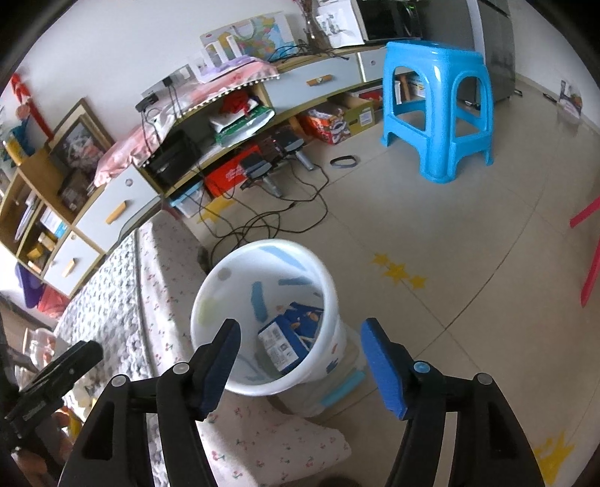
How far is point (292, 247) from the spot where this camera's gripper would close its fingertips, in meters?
0.158

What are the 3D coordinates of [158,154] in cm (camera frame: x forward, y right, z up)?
(66.2, -52.4, 40.2)

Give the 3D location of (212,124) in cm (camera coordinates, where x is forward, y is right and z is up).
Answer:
(75.9, -35.8, 56.3)

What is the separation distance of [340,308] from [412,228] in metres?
0.308

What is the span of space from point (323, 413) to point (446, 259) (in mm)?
483

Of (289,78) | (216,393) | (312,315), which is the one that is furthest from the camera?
(289,78)

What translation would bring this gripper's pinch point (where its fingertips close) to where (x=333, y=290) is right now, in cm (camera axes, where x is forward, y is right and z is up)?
(10.4, 3.2, 1.0)

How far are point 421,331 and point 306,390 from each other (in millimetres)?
289

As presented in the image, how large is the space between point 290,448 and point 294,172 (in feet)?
2.939

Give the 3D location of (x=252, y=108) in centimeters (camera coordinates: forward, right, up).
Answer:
(74.2, -18.9, 61.0)

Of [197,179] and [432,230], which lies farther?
[197,179]

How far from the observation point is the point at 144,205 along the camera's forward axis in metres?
0.661

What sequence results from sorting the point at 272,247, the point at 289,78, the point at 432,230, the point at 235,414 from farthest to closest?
the point at 289,78 → the point at 432,230 → the point at 272,247 → the point at 235,414

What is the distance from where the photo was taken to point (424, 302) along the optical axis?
48.8cm

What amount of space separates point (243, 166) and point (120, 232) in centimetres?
50.8

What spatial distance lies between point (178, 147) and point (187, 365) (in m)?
0.886

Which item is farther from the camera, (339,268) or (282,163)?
(282,163)

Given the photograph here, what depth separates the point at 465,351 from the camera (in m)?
0.395

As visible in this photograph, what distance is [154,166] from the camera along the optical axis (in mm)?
679

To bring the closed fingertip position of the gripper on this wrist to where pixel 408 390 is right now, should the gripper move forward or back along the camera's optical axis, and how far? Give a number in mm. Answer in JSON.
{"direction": "back", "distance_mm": 66}

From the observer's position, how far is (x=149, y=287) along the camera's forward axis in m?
0.328

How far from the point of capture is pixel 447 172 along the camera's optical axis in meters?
0.631

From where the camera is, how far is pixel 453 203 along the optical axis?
0.599 metres

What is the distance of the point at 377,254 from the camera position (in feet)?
1.944

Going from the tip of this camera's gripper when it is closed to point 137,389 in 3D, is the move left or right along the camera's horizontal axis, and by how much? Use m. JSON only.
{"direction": "left", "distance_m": 0.060}

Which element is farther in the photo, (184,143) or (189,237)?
(184,143)

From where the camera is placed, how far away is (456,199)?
602 mm
